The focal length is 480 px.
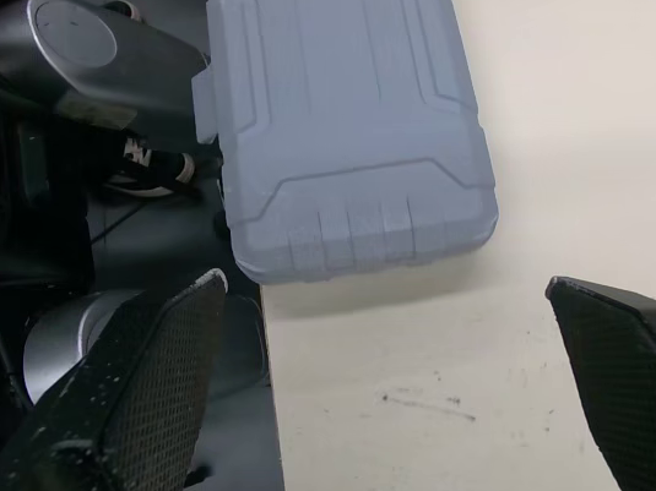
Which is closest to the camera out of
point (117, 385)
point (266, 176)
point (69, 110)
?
point (117, 385)

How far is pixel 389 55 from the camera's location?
0.699 feet

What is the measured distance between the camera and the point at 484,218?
0.668ft

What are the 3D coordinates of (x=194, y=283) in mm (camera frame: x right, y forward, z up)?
(-24, 88, -7)

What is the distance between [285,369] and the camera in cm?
23.0

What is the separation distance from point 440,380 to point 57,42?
13.62 inches

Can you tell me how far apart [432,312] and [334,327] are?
47mm

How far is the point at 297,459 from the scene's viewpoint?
22.3cm

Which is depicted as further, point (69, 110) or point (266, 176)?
point (69, 110)

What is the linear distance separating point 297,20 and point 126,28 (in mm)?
238

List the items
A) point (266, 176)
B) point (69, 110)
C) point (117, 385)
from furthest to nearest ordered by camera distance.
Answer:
1. point (69, 110)
2. point (266, 176)
3. point (117, 385)

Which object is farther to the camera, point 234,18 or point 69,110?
point 69,110

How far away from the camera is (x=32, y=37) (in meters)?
0.342

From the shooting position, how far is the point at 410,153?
207mm

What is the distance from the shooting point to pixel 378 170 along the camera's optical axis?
20.5 cm

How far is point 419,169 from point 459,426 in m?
0.118

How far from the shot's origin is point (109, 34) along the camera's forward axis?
0.375 m

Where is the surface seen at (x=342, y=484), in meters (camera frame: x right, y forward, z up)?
(0.007, 0.218, -0.110)

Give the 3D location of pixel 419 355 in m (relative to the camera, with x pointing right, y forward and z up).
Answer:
(0.043, 0.222, -0.052)

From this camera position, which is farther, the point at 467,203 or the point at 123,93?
the point at 123,93

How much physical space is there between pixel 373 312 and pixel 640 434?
16.0 cm

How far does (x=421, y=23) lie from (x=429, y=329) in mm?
142

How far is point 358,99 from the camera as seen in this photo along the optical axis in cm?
20.8
